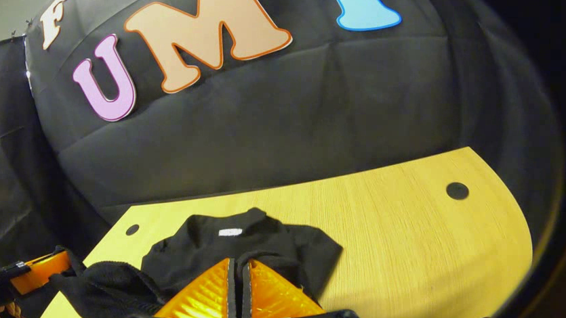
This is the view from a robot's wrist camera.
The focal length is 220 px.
Measured from the camera, pixel (150, 53) is 44 centimeters away.
Looking at pixel (164, 317) and pixel (164, 181), the camera sits closer to pixel (164, 317).
In terms of distance to the camera, between pixel (272, 304) and pixel (318, 125) the larger belongs to pixel (318, 125).
Between pixel (260, 147) and pixel (328, 225), the object deeper in the scene is pixel (260, 147).
The straight-line distance between pixel (260, 147) and pixel (164, 317) is 52 centimeters.
Measured in 3D, the distance from pixel (150, 53) to pixel (164, 181) is 47 centimeters.
